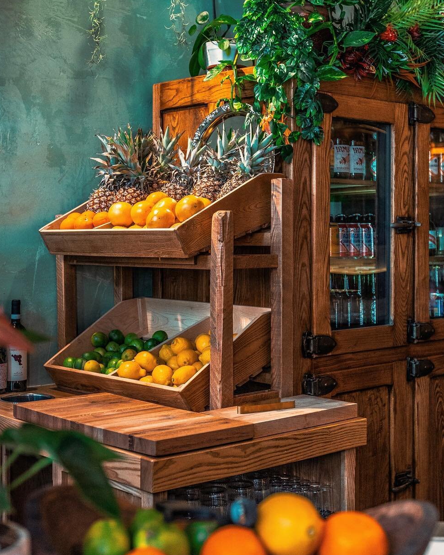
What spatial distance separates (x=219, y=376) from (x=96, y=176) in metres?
1.09

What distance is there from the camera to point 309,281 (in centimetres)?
284

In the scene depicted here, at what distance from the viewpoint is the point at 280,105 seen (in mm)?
2725

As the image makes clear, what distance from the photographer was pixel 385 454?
3.16m

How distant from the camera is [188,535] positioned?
3.22 feet

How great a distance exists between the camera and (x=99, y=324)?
300 cm

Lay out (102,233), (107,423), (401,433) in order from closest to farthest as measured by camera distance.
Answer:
(107,423) → (102,233) → (401,433)

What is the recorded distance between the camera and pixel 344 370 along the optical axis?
9.79 feet

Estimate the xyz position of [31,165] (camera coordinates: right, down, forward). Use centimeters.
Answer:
(-69, -41, 298)

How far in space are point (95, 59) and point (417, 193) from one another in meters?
1.36

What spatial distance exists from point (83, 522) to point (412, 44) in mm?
2541

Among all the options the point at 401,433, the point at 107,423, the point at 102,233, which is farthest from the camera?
the point at 401,433

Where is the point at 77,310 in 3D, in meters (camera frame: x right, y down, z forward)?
(-0.56, 0.13, 3.15)

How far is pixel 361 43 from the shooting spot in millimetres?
2818

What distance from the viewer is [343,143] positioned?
303 centimetres

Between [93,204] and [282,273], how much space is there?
741 mm

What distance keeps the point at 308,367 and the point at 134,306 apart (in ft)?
2.41

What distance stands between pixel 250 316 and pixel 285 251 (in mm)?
256

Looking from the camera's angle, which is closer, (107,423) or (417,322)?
(107,423)

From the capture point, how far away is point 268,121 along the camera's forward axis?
109 inches

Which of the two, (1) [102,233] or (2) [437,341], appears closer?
(1) [102,233]

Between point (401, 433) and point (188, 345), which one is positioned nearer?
point (188, 345)

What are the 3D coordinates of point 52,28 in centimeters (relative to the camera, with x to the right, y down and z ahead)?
(-62, -91, 303)
